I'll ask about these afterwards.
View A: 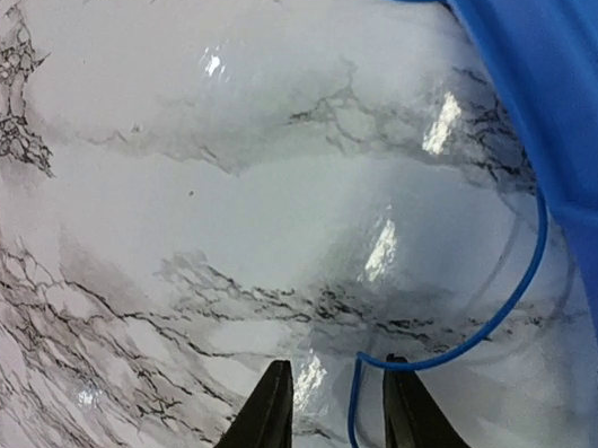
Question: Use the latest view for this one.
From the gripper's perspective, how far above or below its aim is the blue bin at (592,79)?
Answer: Up by 8.0 cm.

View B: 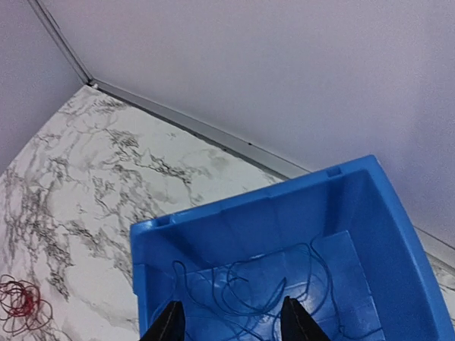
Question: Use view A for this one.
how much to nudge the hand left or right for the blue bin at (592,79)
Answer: Right by 3.4 cm.

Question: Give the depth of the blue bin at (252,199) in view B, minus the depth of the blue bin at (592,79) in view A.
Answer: 14.3 cm.

